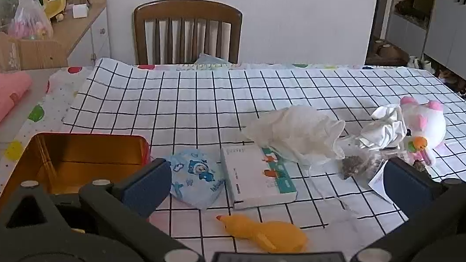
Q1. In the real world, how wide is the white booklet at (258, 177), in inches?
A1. 3.3 in.

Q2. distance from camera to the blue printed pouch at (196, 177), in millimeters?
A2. 438 mm.

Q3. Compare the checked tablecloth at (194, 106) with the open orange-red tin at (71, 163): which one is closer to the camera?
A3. The open orange-red tin.

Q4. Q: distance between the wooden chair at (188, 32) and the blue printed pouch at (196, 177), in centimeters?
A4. 101.5 cm.

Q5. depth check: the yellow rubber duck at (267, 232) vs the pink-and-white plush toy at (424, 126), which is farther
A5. The pink-and-white plush toy.

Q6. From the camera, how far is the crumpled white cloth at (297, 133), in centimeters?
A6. 48.3 cm.

